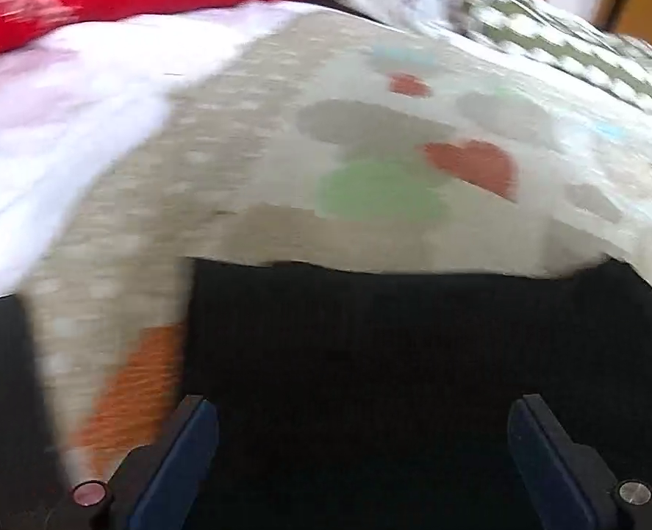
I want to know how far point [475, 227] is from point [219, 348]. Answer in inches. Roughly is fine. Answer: approximately 8 in
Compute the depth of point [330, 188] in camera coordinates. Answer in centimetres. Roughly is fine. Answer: approximately 32 cm
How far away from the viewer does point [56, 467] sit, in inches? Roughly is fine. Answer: approximately 6 in
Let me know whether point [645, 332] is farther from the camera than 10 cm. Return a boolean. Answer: true
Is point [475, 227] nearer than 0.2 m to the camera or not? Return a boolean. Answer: false
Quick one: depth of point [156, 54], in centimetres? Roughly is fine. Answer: approximately 45 cm
